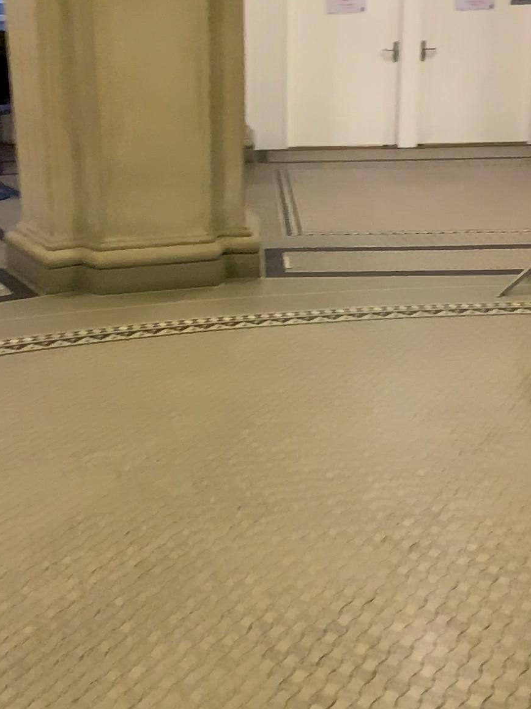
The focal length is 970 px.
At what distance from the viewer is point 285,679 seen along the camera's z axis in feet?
7.09

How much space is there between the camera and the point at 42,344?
427 centimetres

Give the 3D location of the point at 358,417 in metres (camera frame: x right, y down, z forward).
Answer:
(0.33, 0.22, 3.50)

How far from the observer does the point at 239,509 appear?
9.44 feet

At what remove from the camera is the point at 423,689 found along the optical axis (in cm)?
213

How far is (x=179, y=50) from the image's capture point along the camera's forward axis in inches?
192

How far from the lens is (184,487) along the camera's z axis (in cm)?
302

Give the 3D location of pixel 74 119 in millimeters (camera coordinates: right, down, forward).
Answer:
(-970, -1190, 4847)

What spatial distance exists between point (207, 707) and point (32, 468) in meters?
1.28

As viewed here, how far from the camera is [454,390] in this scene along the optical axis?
3.74 m

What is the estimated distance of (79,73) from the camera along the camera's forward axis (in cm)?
479

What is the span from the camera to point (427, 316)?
459cm

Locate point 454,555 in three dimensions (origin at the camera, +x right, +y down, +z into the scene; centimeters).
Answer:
(50, 53, 263)
